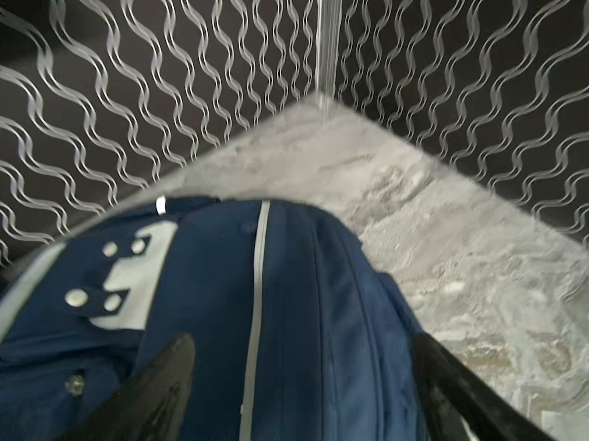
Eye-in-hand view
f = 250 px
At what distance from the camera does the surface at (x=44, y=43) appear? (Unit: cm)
31 centimeters.

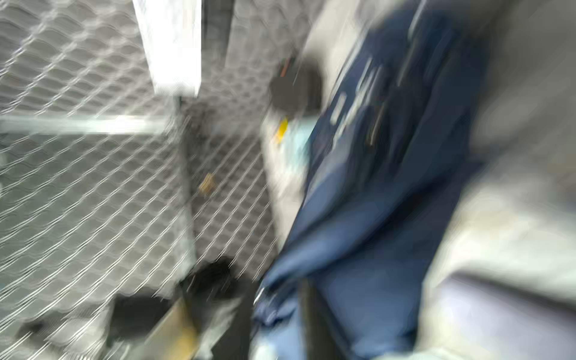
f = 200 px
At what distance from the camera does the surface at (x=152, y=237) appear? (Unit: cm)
78 centimeters.

